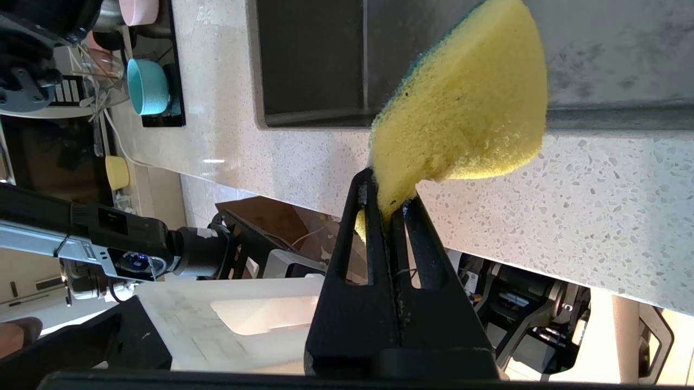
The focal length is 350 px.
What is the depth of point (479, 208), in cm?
27.5
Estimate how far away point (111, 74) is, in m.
0.983
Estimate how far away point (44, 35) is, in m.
0.313
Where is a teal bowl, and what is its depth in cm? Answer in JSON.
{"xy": [148, 84], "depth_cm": 71.0}
